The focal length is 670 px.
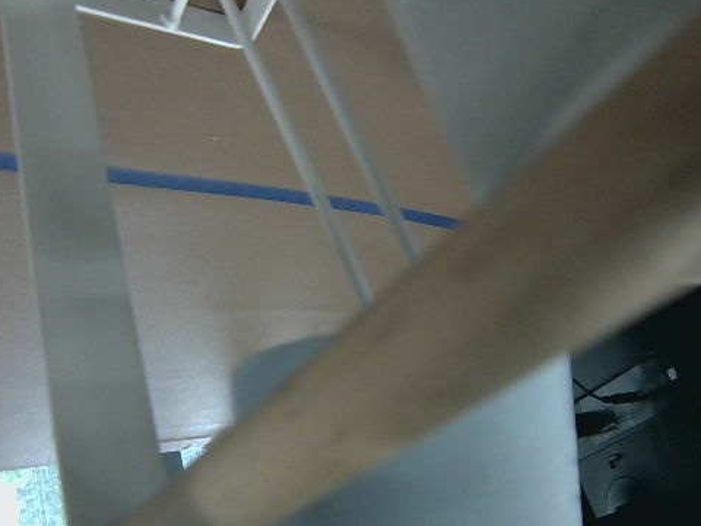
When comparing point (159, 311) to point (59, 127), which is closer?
point (59, 127)

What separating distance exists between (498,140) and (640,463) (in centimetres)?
52.3

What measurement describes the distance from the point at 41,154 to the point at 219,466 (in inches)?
4.42

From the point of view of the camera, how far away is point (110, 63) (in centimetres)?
23.6

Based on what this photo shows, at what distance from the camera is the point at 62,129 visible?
0.554 feet

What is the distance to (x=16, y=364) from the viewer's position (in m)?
0.41

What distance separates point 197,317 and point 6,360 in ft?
0.37

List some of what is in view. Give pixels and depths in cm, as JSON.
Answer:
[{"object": "dowel", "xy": [500, 309], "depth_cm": 5.2}]

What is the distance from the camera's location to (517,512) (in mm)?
103

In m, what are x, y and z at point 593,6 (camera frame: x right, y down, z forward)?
(0.024, -0.025, 0.068)

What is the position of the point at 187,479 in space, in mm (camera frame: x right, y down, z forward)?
(-21, 29, 88)

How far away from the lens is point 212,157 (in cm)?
29.4

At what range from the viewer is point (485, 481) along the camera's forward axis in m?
0.10

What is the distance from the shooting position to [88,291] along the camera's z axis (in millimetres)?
149

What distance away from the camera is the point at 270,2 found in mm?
223

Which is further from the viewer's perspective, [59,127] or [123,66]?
[123,66]

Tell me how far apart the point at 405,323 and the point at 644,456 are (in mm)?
540

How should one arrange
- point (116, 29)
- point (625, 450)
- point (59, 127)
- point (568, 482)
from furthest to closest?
point (625, 450)
point (116, 29)
point (59, 127)
point (568, 482)
